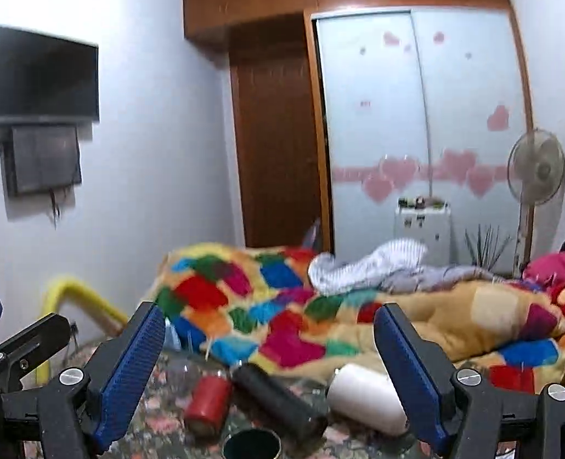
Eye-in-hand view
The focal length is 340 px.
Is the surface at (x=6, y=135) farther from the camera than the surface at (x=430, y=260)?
nope

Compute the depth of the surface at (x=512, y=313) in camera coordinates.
approximately 0.69 metres

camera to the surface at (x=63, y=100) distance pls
approximately 1.28 metres

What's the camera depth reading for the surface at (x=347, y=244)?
approximately 2.45 metres

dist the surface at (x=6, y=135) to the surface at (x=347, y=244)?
approximately 2.22 metres

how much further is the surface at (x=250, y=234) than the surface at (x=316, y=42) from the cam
approximately 1.19 metres

